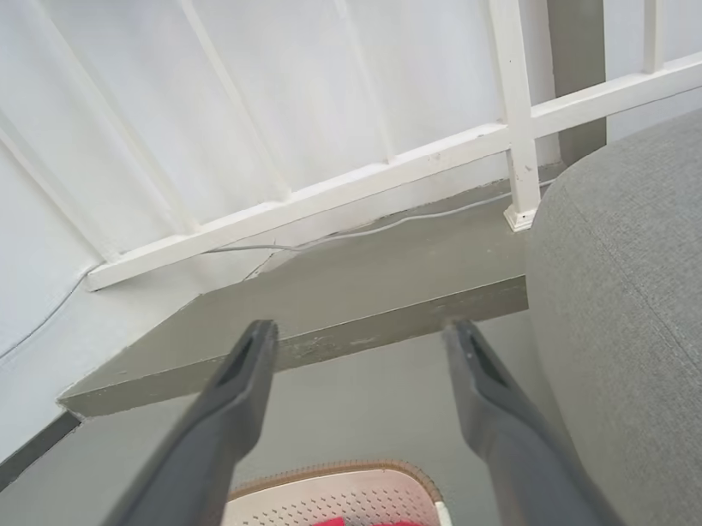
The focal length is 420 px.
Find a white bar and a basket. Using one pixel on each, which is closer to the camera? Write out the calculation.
White bar: at (477, 143), depth ≈ 64.4 cm
Basket: at (367, 493), depth ≈ 42.7 cm
Comparison: 42.7 < 64.4
Answer: basket
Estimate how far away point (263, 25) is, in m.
0.77
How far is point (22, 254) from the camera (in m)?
0.75
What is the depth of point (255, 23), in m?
0.77
